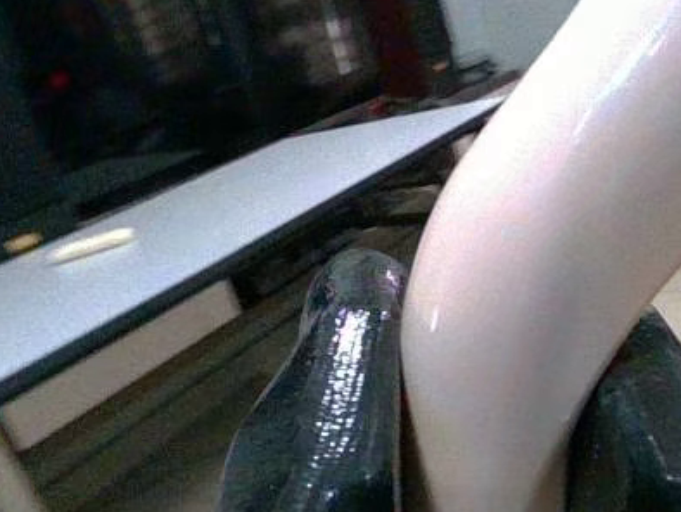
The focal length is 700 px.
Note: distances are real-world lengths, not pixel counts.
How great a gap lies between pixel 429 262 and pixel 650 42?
28 millimetres

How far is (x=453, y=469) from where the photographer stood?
6.7 cm

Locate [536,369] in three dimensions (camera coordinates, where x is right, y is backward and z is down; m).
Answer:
(0.018, -0.062, 0.010)

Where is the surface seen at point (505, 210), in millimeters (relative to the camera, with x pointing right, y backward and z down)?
(15, -61, -4)

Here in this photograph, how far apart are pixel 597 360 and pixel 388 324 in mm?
21

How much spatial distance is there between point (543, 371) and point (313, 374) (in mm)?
21

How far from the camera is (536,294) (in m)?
0.060

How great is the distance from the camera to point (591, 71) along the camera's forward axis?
0.058 meters

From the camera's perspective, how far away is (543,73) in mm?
63

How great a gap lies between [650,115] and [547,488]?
1.46 inches

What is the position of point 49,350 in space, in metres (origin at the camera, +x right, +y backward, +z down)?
(-0.277, -0.704, 0.090)

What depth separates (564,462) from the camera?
0.221 ft

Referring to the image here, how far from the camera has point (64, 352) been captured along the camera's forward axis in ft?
2.330

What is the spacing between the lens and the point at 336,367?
0.065 metres

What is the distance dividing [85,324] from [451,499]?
73.5 cm

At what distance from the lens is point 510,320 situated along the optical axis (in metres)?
0.061

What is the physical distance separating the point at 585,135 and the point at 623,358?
2.3 cm

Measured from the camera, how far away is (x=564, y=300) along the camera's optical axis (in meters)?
0.060
